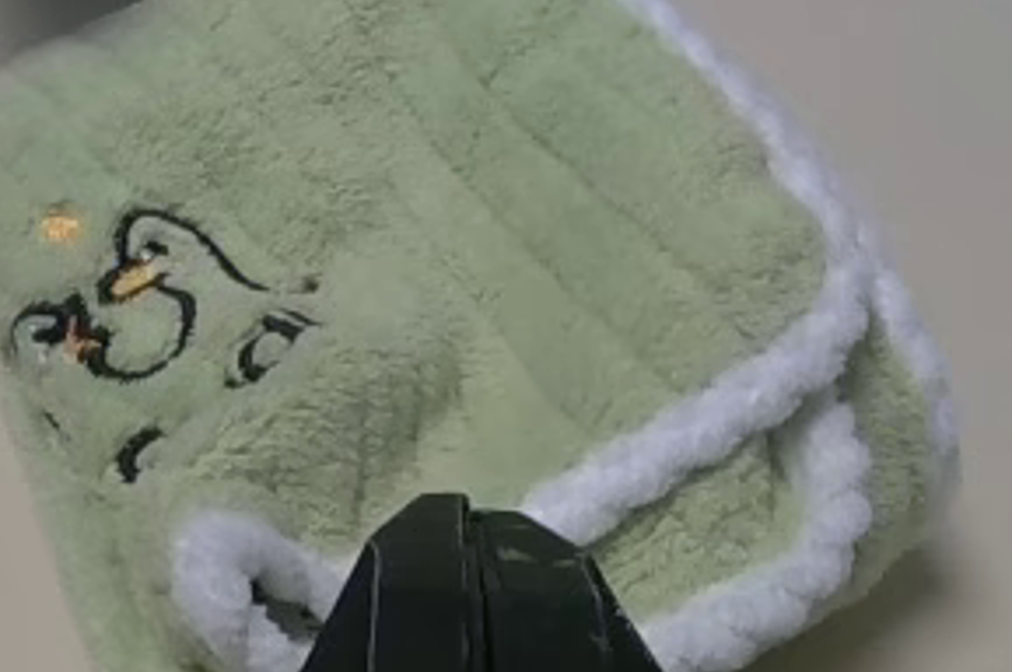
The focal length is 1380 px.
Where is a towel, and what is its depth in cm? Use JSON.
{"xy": [400, 208], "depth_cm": 21.9}
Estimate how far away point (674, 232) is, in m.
0.20
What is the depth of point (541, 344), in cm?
20.0
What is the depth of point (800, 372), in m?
0.18
